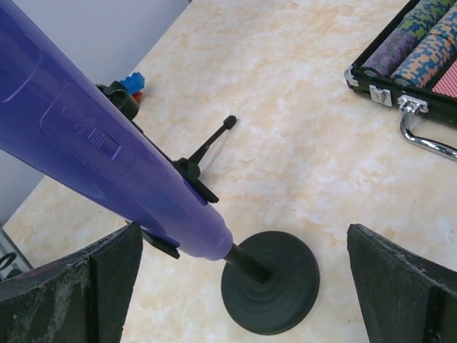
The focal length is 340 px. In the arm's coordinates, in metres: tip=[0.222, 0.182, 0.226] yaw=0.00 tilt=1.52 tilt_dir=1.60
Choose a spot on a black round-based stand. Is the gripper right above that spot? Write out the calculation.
Black round-based stand: pixel (270, 281)
Where the gripper would land: (349, 337)
Offset right in the picture ≈ -0.068 m
Offset up in the picture ≈ 0.058 m
Picture right, in the arm's axes = (cos(yaw), sin(yaw)) = (cos(0.00), sin(0.00)) = (1.000, 0.000)
Picture up, in the arm's axes = (-sin(yaw), cos(yaw)) = (0.000, 1.000)
Move = offset right × picture right + offset up × picture up = -0.068 × (1.000, 0.000) + 0.058 × (0.000, 1.000) = (-0.068, 0.058) m
Target = tip + move = (0.222, 0.182) + (-0.068, 0.058) = (0.154, 0.240) m
Length of the move = √((-0.068)² + 0.058²) = 0.089 m
Lined up (within 0.02 m)? 0.089 ≥ 0.02, so no
